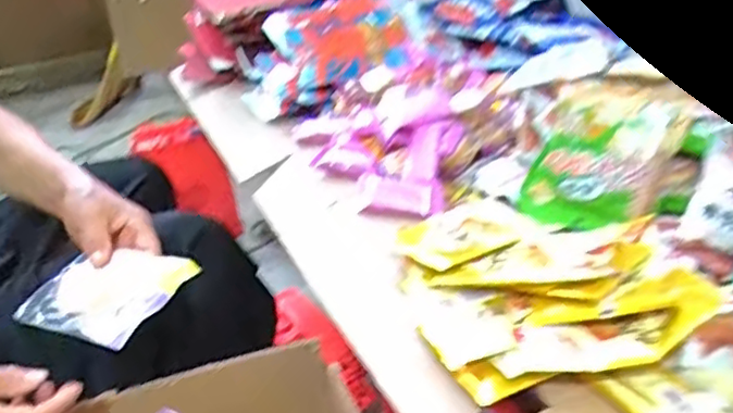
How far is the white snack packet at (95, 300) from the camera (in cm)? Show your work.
Endpoints: (12, 316), (201, 268)
Real size ≈ 17.2 cm
Size in pixels = √((201 - 12)² + (316 - 268)²) = 195 px
Focal length ≈ 700 px
Distance = focal length · real size / size in pixels = 700 · 17.2 / 195 = 61.7 cm
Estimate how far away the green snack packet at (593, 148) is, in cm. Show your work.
Endpoints: (534, 121), (691, 121)
Real size ≈ 14.5 cm
Size in pixels = 691 - 534 = 157 px
Distance = focal length · real size / size in pixels = 700 · 14.5 / 157 = 64.6 cm
